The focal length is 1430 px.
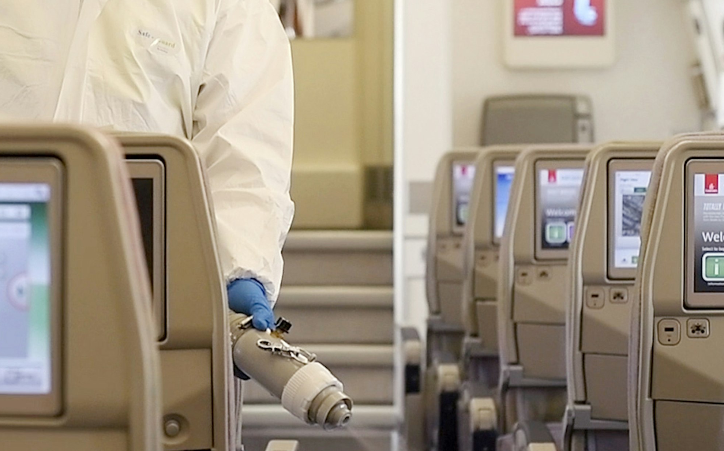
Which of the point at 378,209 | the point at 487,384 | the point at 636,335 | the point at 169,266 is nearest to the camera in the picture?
the point at 169,266

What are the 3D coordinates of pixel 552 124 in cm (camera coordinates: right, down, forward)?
(149, -79, 1123)

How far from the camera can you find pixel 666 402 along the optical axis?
2980 millimetres

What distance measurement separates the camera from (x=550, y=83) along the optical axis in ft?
38.1

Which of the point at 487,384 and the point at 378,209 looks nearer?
the point at 487,384

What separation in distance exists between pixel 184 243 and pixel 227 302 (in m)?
0.21

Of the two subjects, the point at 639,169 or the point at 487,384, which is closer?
the point at 639,169

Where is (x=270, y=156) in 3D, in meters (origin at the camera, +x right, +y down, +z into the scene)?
(-0.19, -0.14, 2.94)

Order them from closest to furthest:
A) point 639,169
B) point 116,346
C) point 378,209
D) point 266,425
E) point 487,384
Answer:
point 116,346 → point 639,169 → point 487,384 → point 266,425 → point 378,209

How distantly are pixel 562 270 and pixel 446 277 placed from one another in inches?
82.5

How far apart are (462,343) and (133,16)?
10.5ft

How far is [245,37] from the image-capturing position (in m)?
3.08

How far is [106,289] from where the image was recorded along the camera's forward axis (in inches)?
54.7

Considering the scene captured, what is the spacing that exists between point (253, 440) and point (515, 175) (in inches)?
154

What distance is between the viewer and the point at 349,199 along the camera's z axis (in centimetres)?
1088

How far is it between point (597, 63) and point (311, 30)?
2318 millimetres

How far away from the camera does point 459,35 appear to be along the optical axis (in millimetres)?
11544

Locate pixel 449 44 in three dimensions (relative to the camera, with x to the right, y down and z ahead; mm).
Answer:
(546, -1142, 8995)

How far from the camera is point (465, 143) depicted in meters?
11.7

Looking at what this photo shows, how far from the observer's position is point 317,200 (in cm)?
1086

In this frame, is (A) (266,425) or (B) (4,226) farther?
(A) (266,425)

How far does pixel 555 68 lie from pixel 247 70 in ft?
28.7

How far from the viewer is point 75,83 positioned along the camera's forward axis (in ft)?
9.50
